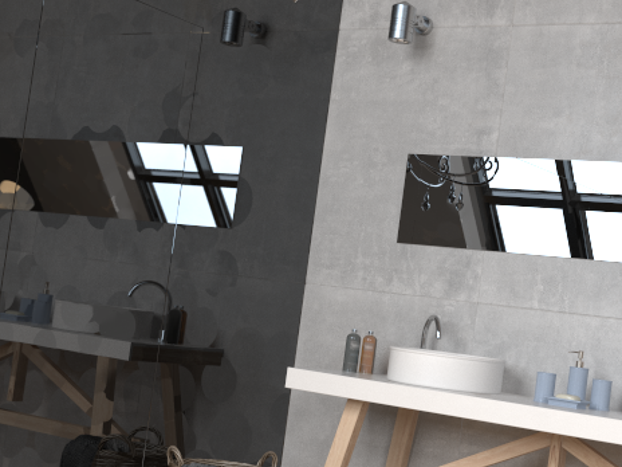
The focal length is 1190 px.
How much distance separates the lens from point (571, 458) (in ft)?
14.3

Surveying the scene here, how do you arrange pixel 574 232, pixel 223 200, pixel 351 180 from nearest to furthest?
pixel 574 232 → pixel 223 200 → pixel 351 180

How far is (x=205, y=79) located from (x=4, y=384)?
1.40 meters

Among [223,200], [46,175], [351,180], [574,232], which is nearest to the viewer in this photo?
[46,175]

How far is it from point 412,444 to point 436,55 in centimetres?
162

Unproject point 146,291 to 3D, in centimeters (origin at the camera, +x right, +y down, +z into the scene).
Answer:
(-60, 22, 448)

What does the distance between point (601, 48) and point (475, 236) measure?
2.91 ft

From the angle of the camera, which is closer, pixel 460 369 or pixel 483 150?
pixel 460 369

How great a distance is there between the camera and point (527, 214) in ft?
15.1

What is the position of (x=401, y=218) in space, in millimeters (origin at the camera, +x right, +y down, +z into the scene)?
(379, -64, 4965)

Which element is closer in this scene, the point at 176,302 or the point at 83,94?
the point at 83,94

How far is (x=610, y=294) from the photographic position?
4368 millimetres

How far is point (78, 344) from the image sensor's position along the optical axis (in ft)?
13.9

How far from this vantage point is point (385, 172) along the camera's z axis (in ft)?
16.6

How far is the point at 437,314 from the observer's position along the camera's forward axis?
4.81 m

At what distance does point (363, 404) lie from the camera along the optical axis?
4423 mm

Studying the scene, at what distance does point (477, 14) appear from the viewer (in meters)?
4.88

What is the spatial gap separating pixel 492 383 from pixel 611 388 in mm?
450

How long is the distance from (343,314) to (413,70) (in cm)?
108

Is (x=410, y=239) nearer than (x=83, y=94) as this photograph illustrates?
No

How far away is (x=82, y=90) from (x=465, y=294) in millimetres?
1667

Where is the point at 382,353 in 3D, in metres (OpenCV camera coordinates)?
(0.30, 0.50, 4.94)

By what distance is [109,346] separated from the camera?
435 centimetres
